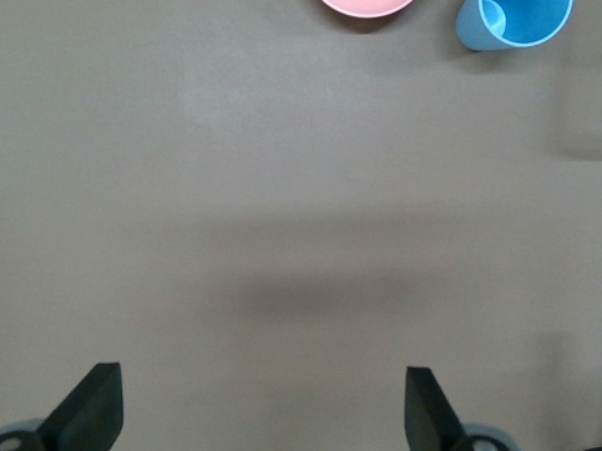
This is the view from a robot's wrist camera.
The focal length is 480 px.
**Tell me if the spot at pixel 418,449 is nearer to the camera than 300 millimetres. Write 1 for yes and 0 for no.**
1

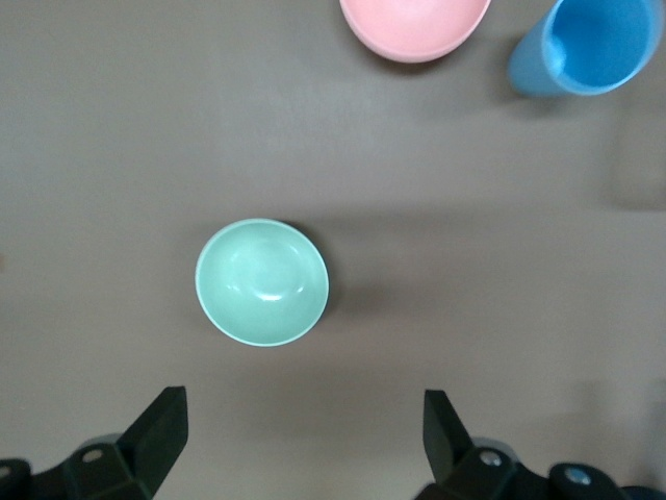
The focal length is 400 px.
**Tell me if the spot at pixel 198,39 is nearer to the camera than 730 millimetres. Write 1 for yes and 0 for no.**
1

